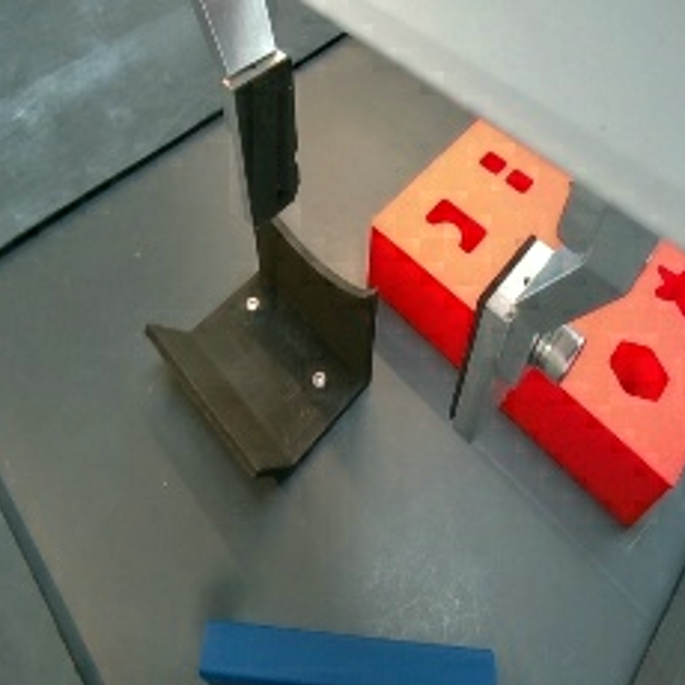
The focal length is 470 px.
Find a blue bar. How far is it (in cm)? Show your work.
Pixel: (236, 656)
Opposite edges: (204, 653), (494, 684)
Apparent span = sqrt((494 - 204)^2 + (684 - 653)^2) = 292 px
Physical span: about 14.6 cm
Distance = focal length * physical span / apparent span = 470 * 14.6 / 292 = 23.5 cm
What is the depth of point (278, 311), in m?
0.36
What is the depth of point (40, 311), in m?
0.37
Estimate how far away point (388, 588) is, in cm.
28.2
